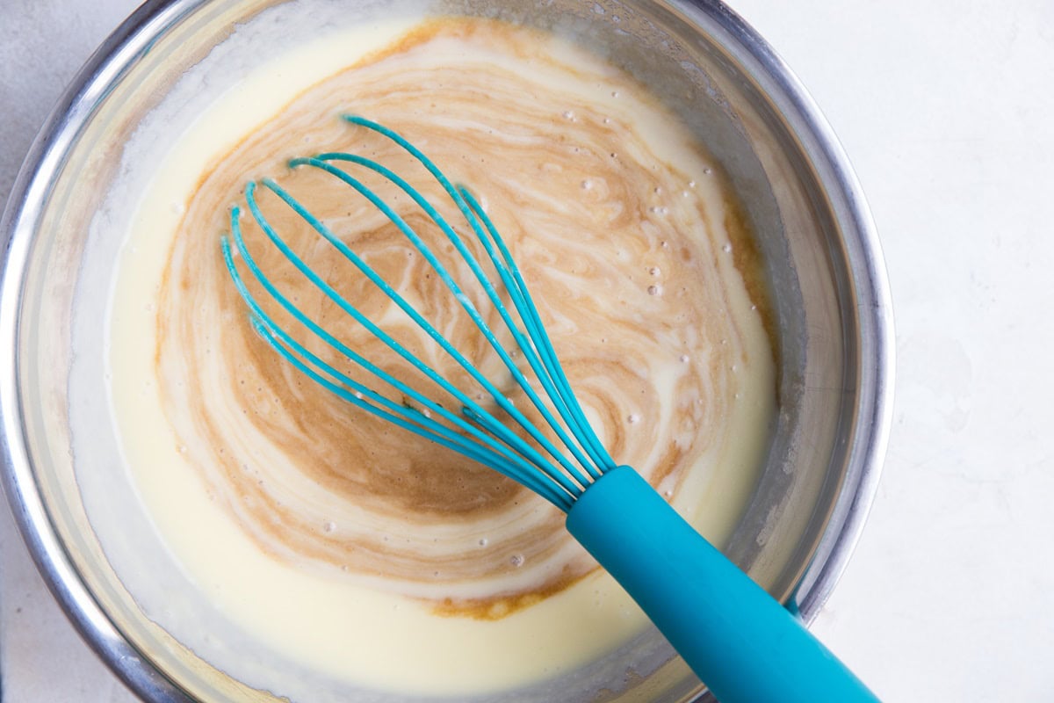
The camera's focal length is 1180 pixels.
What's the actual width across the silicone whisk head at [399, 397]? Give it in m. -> about 0.061 meters
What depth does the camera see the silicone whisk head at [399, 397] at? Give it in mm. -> about 351 millimeters
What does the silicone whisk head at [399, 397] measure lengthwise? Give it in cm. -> about 12.8 centimeters
